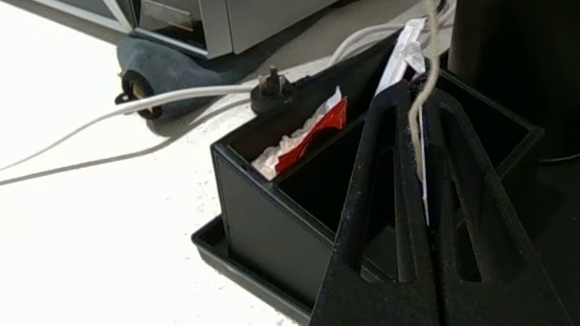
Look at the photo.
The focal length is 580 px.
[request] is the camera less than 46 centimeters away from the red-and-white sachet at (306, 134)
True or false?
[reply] true
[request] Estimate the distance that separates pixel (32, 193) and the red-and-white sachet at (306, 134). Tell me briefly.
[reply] It's about 22.7 centimeters.
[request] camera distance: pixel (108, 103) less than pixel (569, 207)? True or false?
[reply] false
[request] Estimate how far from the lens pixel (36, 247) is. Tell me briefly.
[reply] About 39.0 centimeters from the camera.
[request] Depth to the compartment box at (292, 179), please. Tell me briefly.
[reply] About 30.6 centimeters.
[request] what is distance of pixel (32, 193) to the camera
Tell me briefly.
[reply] Looks like 43.8 centimeters.
